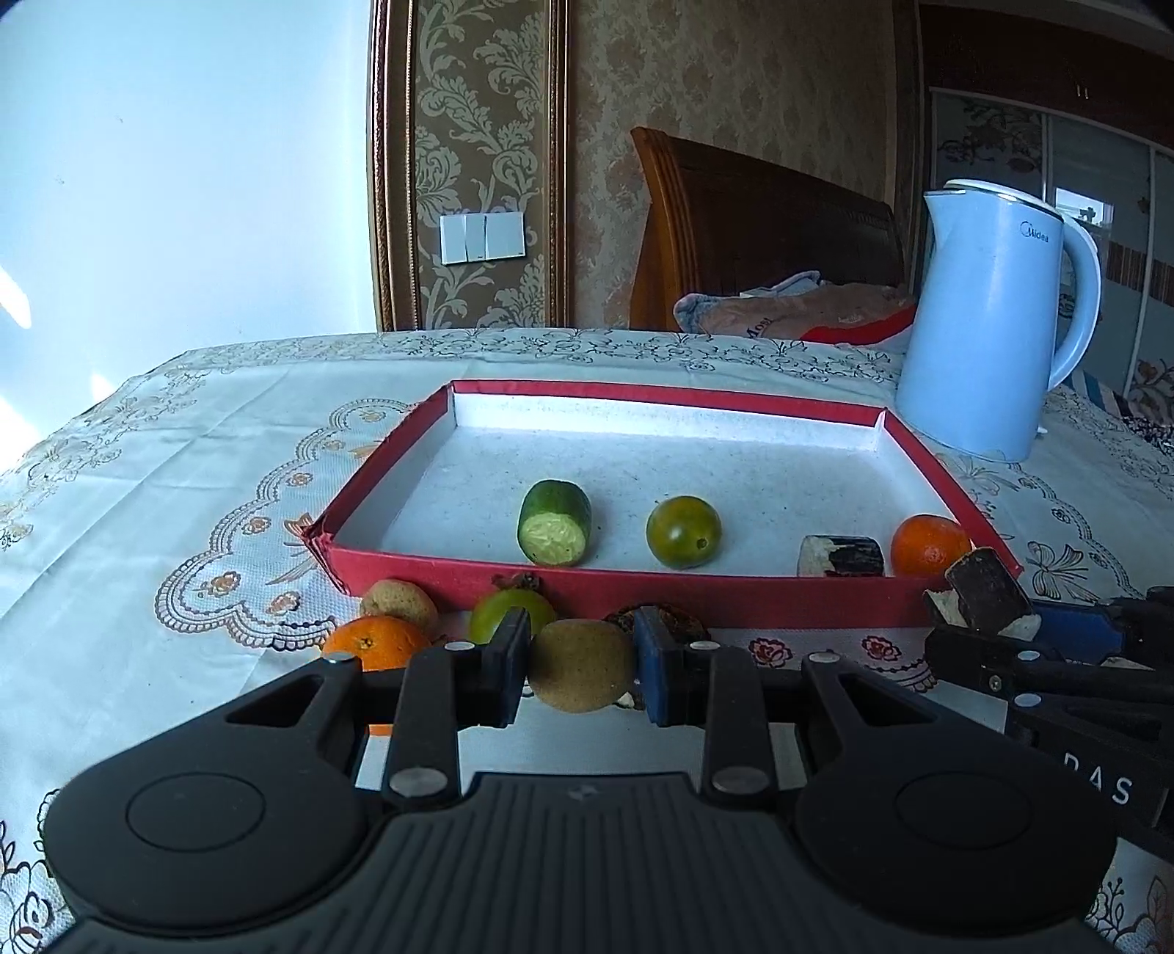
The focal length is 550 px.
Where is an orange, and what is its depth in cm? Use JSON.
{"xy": [381, 641], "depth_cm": 17.0}
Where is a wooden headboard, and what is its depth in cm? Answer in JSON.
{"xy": [735, 223], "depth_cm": 128.5}
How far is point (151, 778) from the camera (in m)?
0.047
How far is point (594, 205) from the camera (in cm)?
111.5
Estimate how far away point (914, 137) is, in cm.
212.0
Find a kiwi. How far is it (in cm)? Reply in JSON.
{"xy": [580, 660], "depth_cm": 13.1}
